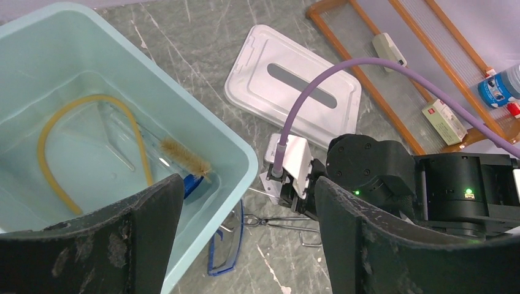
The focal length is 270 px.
How far should the end effector advance along its axis to be level with the small brush at (178, 152)? A rough figure will do.
=> About 6 inches
which way to nudge the arm for the tubing at (100, 97), left or right
=> Left
Along the approach axis only, how far from the fingertips to the tubing at (100, 97)? A rough figure will do.
=> About 9 inches
